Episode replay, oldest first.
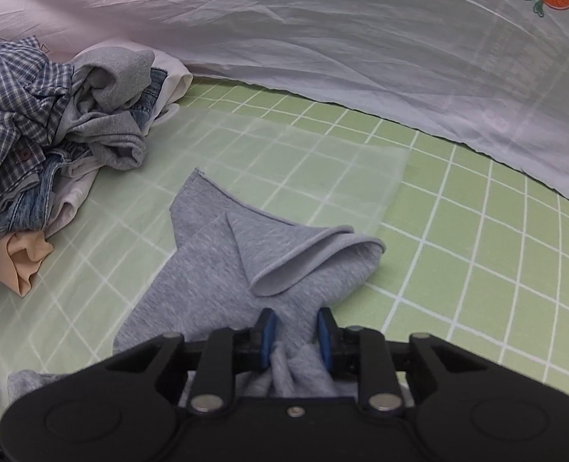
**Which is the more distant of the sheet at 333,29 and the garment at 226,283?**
The sheet

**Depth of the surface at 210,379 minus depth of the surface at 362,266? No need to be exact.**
-0.10 m

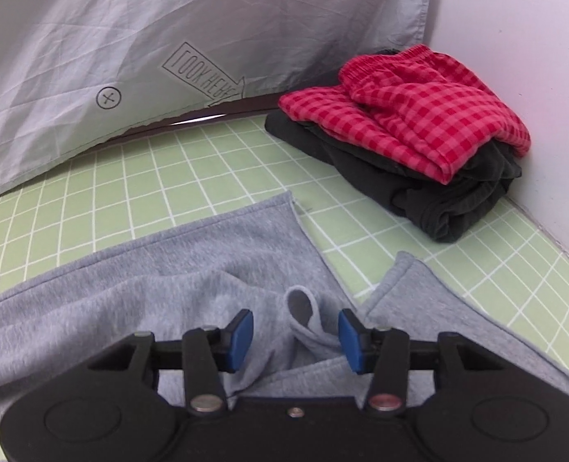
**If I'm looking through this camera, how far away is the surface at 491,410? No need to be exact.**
0.04 m

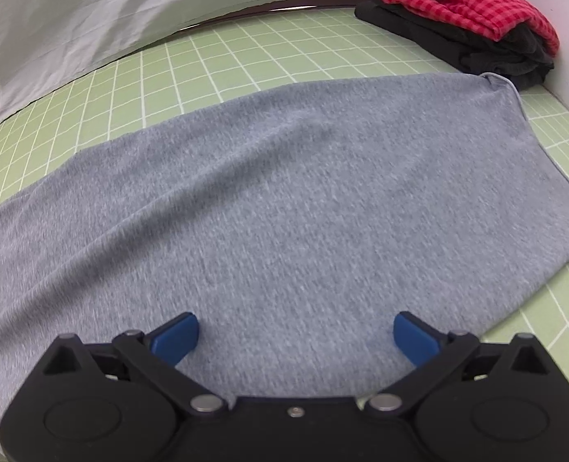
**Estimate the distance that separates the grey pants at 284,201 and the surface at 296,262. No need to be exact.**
0.04 m

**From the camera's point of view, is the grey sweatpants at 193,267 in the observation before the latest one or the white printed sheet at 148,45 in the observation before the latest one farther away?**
The white printed sheet

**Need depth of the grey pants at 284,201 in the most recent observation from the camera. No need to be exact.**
0.19 m

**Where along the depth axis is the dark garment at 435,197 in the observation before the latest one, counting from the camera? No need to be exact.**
0.24 m

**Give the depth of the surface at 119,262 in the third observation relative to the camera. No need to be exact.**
0.17 m

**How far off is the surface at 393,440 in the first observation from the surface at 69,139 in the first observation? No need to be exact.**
0.35 m

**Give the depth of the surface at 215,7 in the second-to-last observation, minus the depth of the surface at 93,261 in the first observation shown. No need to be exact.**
0.05 m

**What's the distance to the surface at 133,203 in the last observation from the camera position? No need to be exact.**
0.19 m

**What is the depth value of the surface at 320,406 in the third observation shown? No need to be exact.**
0.05 m

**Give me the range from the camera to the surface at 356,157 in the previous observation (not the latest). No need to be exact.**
0.29 m

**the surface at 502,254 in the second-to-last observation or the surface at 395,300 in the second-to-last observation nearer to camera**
The surface at 395,300 in the second-to-last observation

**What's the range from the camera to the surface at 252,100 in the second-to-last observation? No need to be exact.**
0.44 m

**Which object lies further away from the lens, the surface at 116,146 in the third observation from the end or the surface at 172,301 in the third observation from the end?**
The surface at 116,146 in the third observation from the end

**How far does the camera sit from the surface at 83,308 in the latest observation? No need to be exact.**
0.15 m

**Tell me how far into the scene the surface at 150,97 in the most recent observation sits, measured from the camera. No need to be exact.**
0.28 m

